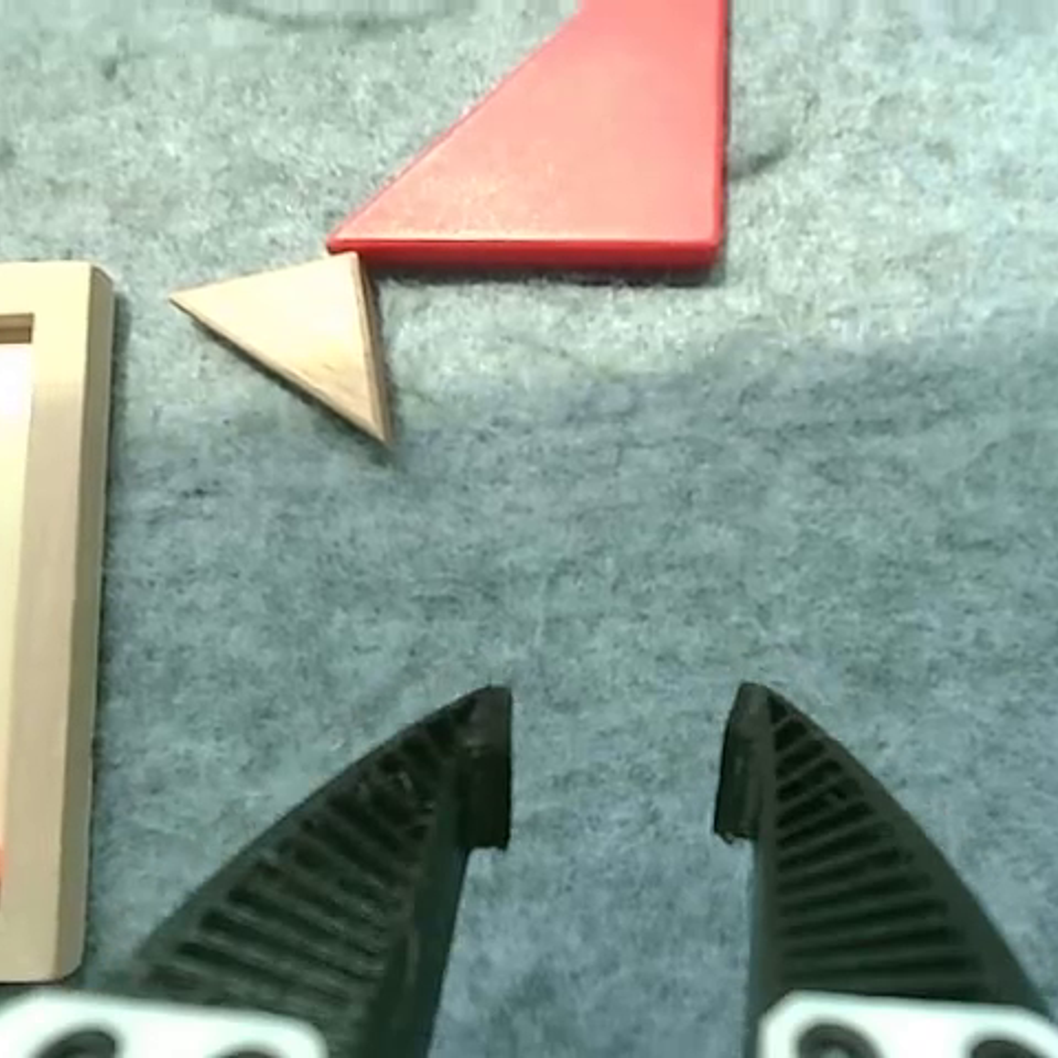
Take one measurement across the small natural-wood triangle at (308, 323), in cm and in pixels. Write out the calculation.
True size ~ 2.4 cm
Endpoints: (277, 373), (353, 254)
Apparent size = sqrt((353 - 277)**2 + (373 - 254)**2) = 141 px
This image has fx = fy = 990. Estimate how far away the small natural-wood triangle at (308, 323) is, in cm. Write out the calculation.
Distance from the camera = focal length * true size / apparent size = 990 * 2.4 / 141 = 16.9 cm
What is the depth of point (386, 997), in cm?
8.1
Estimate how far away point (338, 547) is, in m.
0.173
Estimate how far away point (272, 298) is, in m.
0.171
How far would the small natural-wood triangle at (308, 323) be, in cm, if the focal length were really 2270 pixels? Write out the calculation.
Distance from the camera = focal length * true size / apparent size = 2270 * 2.4 / 141 = 38.6 cm
